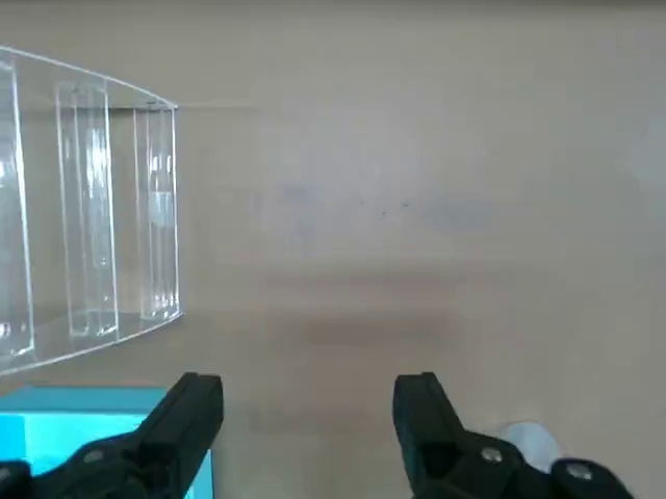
<question>How far away from the viewer does the spot at pixel x=128, y=228 sit? A rough figure will do. Say it as you would aloud.</question>
<answer>six hundred nine millimetres</answer>
<question>What depth does the camera see the spot at pixel x=474, y=220 at? A rough figure will do. Say it as you would aloud.</question>
<answer>five hundred ninety-three millimetres</answer>
<question>300 millimetres — is the spot at pixel x=387, y=366 closer than that to the camera? Write 1 for yes and 0 for no.</question>
<answer>0</answer>
<question>I'd like to know the distance between the spot at pixel x=474, y=220 and the spot at pixel x=128, y=228. A rough figure will do. Say it as you would aloud.</question>
<answer>five hundred nineteen millimetres</answer>
